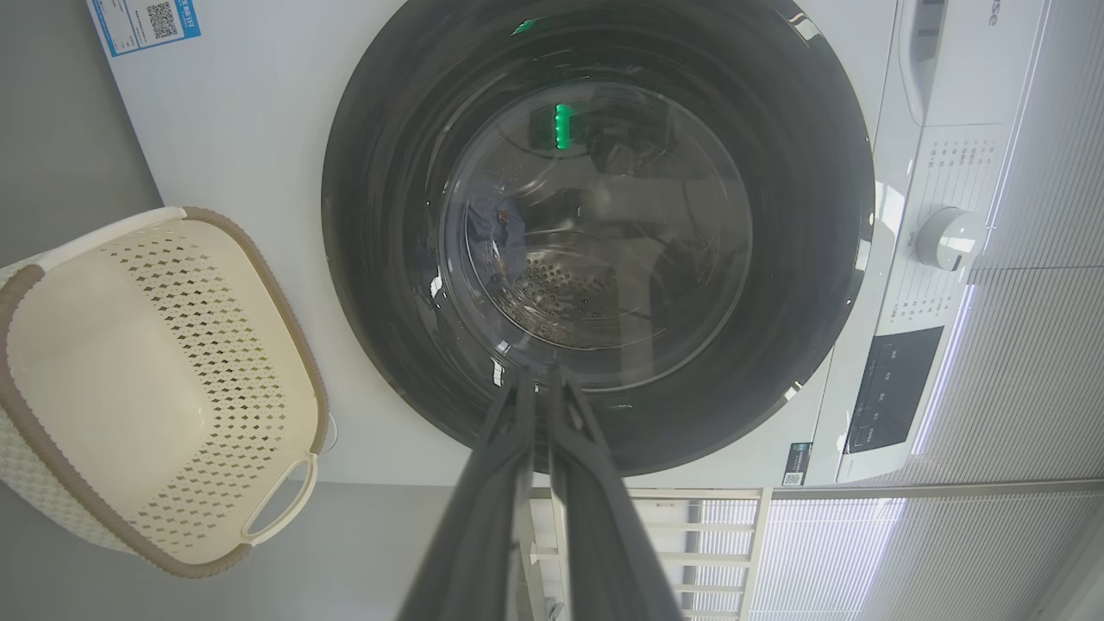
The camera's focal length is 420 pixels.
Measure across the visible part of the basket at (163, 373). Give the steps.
Physical size: about 27.3 cm
Edge pixels: (163, 209), (163, 568)
Size in pixels = 568 - 209 = 359 px
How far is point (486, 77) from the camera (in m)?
0.332
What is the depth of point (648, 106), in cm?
34.9
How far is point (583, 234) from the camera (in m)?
0.405
